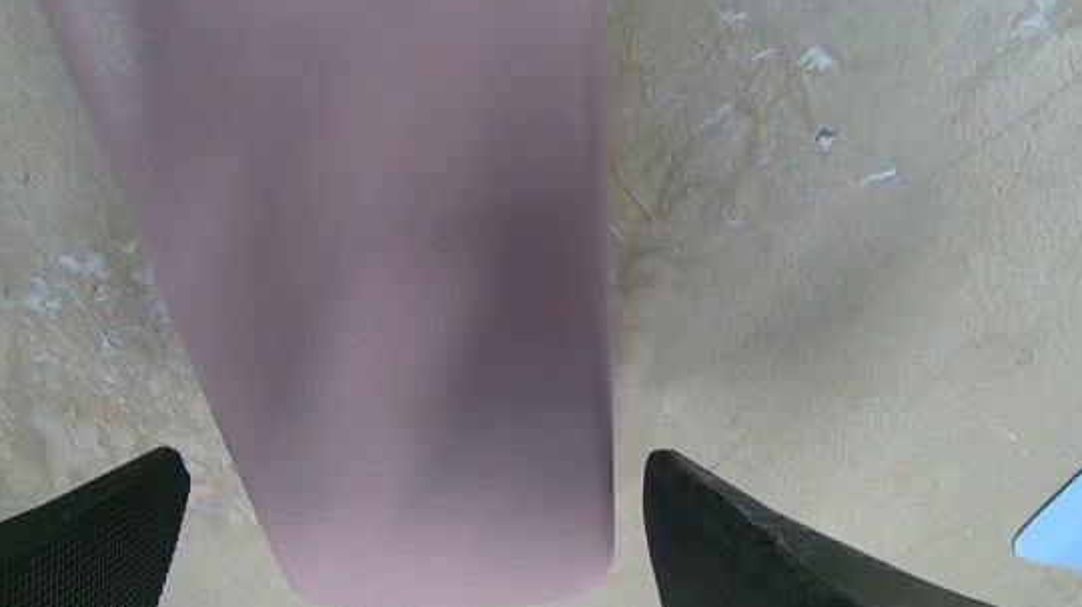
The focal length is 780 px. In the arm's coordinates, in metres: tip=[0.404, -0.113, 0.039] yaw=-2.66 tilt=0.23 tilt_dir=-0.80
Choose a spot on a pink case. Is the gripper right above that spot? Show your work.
Pink case: pixel (369, 213)
Going straight down, the gripper lands at: (413, 470)
Offset right in the image: about -0.004 m
Offset up in the image: about 0.057 m
Image right, in the arm's axes = (cos(yaw), sin(yaw)) = (cos(-2.66), sin(-2.66)) = (-0.886, -0.463)
Image up, in the arm's axes = (-sin(yaw), cos(yaw)) = (0.463, -0.886)
Move = offset right * image right + offset up * image up = -0.004 * (-0.886, -0.463) + 0.057 * (0.463, -0.886) = (0.030, -0.049) m
New position = tip + move = (0.404, -0.113) + (0.030, -0.049) = (0.434, -0.162) m
Length of the move = sqrt(0.030^2 + (-0.049)^2) = 0.057 m
Lined up (within 0.02 m)? 0.057 >= 0.02, so no
